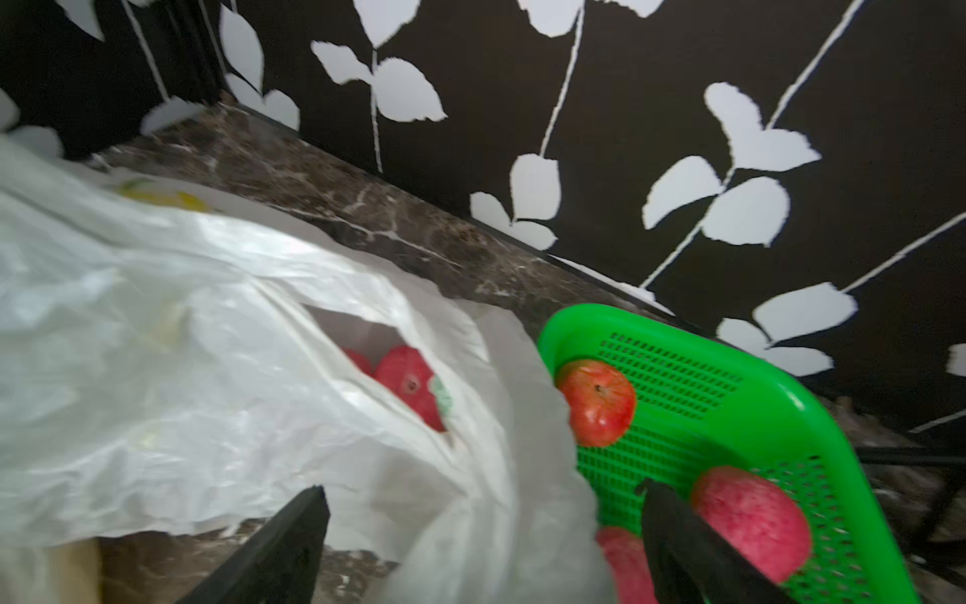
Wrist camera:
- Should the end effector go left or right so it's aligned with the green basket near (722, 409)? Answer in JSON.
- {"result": "right"}
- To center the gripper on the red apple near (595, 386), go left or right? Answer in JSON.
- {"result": "right"}
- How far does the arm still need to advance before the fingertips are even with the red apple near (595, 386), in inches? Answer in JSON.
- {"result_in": 7.0}
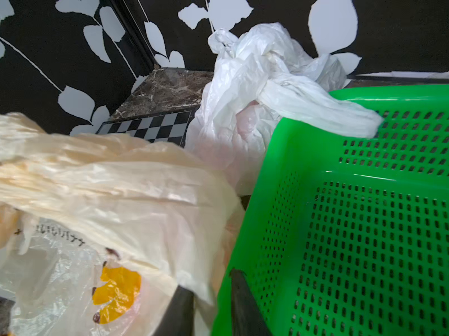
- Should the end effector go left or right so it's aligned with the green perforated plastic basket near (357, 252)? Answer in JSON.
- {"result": "right"}
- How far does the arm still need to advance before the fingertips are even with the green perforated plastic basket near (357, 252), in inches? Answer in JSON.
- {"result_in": 3.3}
